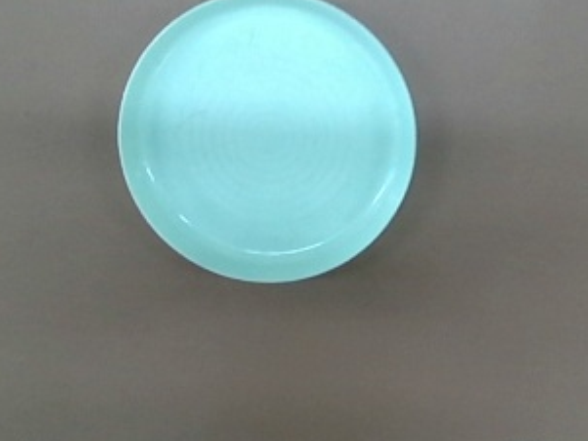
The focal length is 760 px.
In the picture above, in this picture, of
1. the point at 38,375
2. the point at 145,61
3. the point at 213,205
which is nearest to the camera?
the point at 145,61

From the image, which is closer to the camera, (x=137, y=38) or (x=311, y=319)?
(x=137, y=38)

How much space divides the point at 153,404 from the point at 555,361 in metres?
0.278

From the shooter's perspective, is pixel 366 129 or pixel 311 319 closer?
pixel 366 129

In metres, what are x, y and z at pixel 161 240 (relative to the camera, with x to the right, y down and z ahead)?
(-0.086, 0.013, 0.503)

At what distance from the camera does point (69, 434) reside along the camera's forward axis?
543 millimetres

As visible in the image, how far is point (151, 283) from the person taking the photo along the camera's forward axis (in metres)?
0.511

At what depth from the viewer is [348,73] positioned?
46.7 centimetres

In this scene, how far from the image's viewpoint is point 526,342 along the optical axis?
1.681 feet

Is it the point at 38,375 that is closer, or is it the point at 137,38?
the point at 137,38

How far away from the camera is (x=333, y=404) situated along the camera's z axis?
1.737ft

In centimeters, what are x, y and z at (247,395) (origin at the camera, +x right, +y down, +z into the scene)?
(-3.2, 11.9, 53.0)

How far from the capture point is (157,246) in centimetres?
50.4

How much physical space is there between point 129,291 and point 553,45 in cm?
31.7

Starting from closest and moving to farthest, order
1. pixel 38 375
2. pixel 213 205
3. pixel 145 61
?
pixel 145 61, pixel 213 205, pixel 38 375

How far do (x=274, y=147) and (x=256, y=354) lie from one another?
143 millimetres

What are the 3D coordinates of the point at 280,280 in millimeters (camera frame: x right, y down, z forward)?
(-8, 38, 492)

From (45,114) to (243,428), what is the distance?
25.0 centimetres

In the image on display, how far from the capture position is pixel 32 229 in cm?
50.3

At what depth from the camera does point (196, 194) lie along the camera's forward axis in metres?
0.492

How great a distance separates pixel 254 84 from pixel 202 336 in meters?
0.174

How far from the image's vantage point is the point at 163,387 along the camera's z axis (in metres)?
0.531

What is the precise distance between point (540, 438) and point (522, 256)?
0.135m
